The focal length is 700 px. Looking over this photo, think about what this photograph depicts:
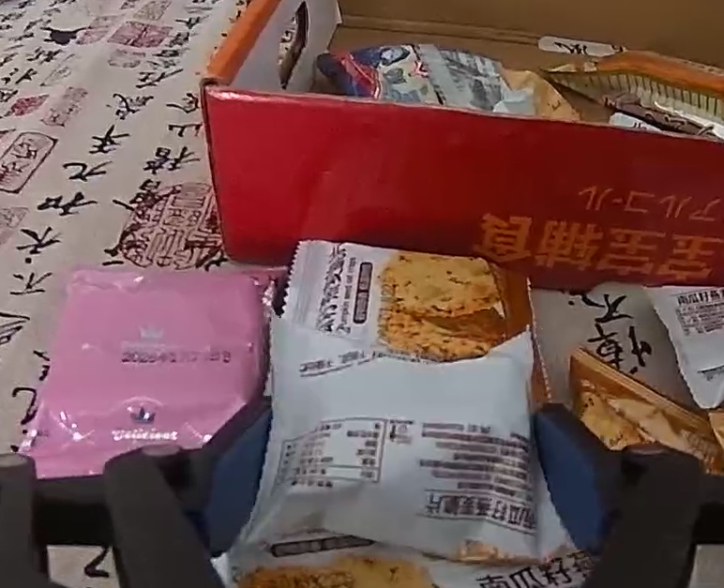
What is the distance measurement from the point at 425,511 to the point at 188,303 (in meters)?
0.099

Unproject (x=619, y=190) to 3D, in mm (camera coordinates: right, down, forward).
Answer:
(78, -31, 201)

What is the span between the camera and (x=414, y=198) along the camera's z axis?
21.2cm

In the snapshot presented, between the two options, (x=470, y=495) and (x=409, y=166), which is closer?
(x=470, y=495)

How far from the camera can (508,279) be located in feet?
0.730

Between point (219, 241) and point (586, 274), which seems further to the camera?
point (219, 241)

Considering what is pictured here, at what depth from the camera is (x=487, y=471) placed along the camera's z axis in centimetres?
14.1

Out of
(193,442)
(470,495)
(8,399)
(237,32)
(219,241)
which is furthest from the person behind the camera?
(219,241)

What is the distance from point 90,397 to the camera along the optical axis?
0.175 metres

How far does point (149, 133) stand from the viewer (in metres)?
0.308

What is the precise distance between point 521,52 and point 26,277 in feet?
0.958

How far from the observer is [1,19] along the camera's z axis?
42.8 cm

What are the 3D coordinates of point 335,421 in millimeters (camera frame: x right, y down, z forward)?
(-6, 28, 151)

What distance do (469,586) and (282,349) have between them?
7.4 centimetres

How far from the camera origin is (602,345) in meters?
0.219

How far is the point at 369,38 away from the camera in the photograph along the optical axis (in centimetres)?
38.3

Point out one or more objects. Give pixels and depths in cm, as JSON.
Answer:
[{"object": "red cardboard box", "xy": [515, 201], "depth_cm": 20.9}, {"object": "white cracker packet", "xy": [402, 370], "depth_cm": 16.0}, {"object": "pink packet", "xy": [147, 370], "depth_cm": 18.2}]

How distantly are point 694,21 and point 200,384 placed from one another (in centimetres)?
35.5
